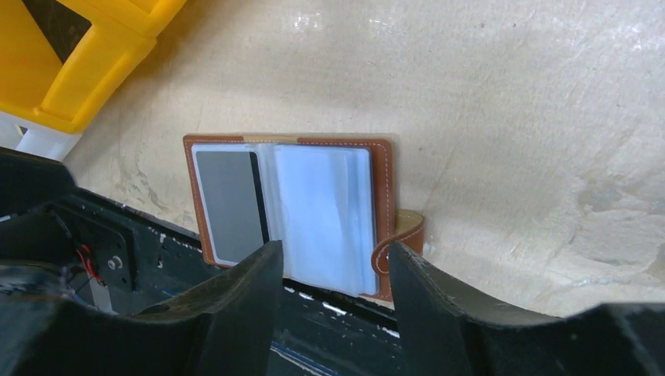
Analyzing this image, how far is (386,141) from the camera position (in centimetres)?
18.1

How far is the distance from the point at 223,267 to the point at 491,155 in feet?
0.713

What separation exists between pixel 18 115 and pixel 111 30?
0.109 metres

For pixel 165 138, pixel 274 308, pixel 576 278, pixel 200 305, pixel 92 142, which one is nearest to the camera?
pixel 200 305

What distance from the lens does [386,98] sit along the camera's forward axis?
0.589ft

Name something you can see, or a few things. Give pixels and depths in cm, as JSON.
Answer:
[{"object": "grey card", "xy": [228, 207], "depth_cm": 24.4}]

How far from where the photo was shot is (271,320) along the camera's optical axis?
12.1 centimetres

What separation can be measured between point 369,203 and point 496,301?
11.3 cm

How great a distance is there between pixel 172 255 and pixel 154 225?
31mm

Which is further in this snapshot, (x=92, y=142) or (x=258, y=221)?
(x=92, y=142)

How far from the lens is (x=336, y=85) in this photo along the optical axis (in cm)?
18.9

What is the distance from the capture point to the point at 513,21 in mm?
145

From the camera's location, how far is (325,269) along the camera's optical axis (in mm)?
223

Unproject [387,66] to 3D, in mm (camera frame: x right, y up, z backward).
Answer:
(25, 65, -174)

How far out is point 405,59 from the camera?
169 millimetres

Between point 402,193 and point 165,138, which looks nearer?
point 402,193

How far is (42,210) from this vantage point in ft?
1.107

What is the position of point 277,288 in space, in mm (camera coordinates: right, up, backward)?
(-24, -37, -131)
